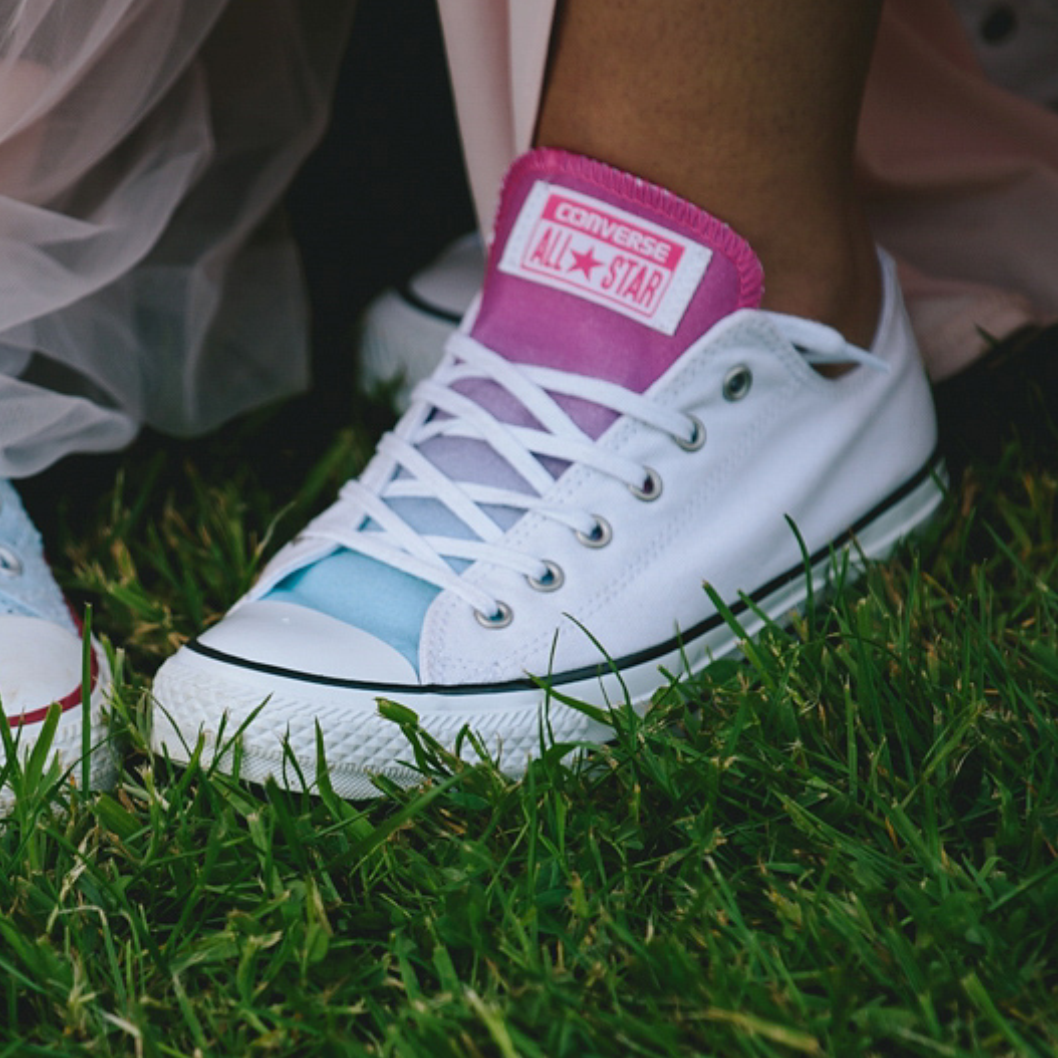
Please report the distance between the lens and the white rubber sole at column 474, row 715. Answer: 0.579 m.
